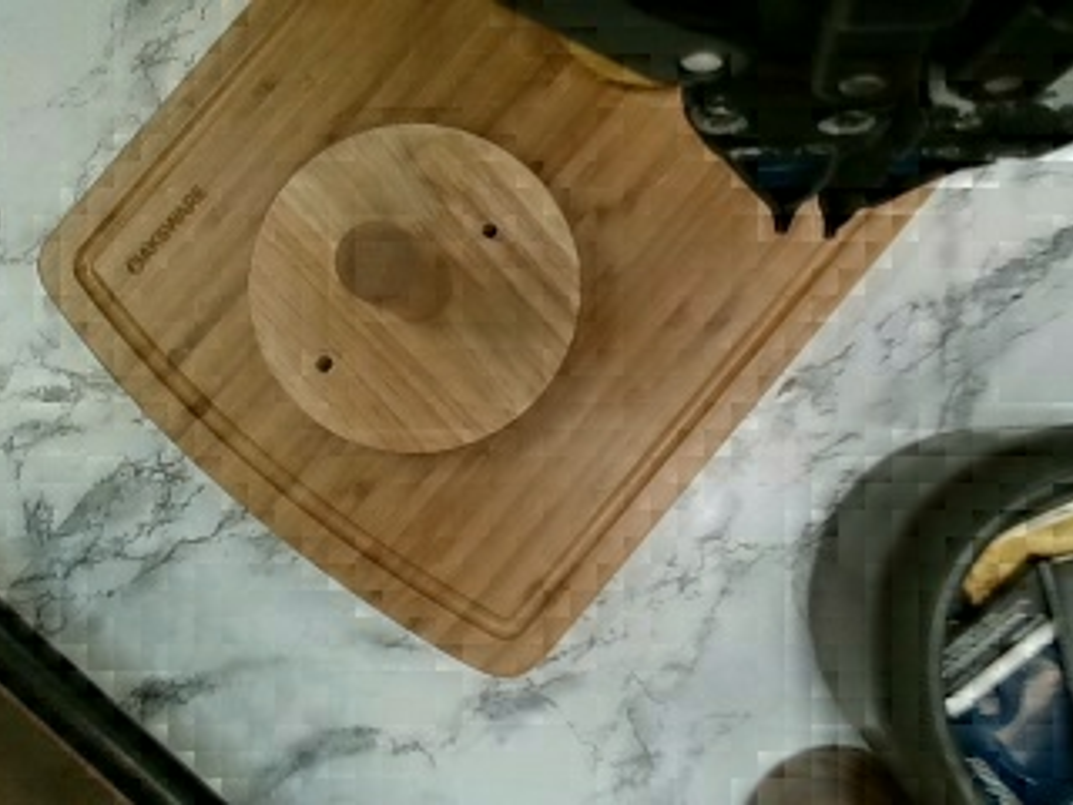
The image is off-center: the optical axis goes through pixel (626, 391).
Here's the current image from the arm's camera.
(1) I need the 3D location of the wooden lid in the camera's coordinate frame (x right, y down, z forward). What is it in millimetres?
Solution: (-79, -44, 384)
